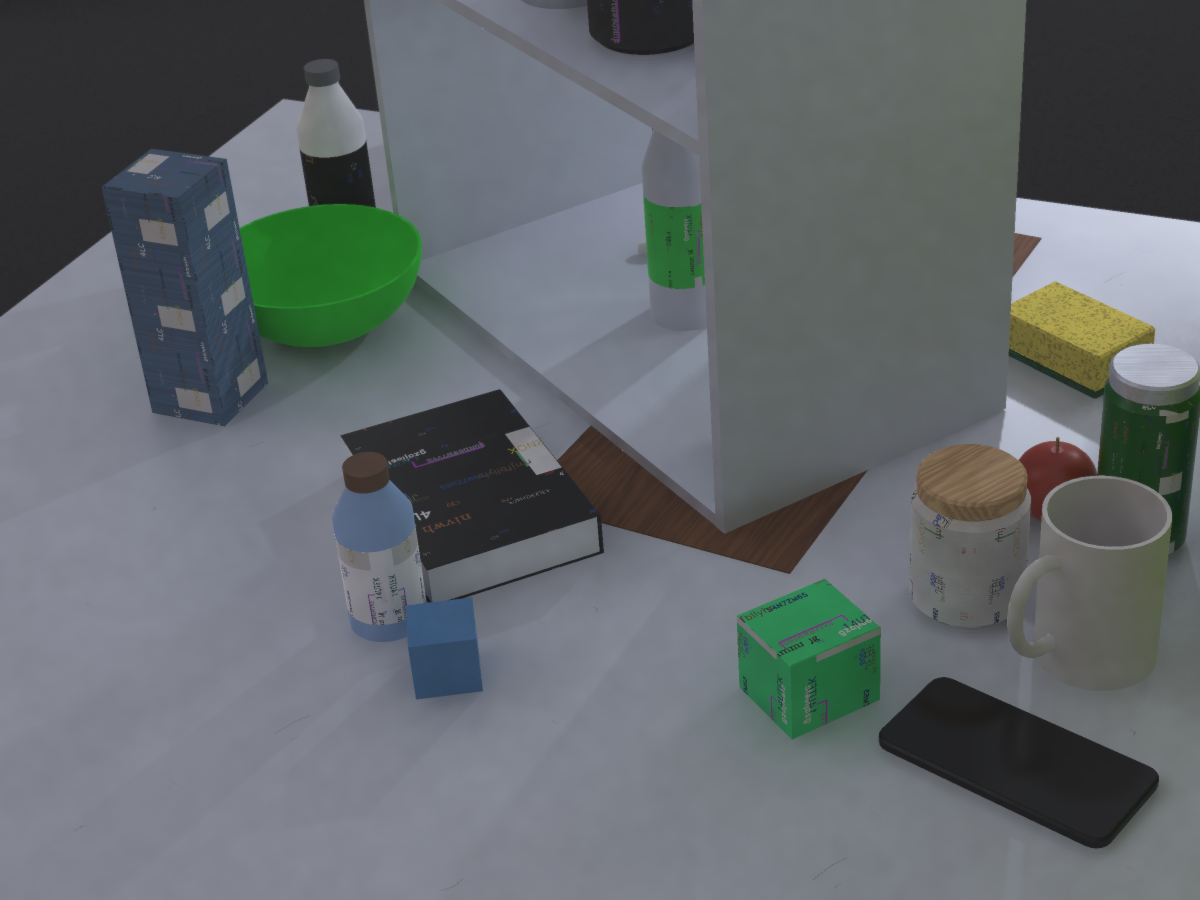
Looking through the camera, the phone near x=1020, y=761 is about 1.26 m away.
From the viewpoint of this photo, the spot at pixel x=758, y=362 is 1.43 m away.
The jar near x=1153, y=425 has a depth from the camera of 1.37 m.
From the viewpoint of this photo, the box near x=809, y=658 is 1.28 m away.
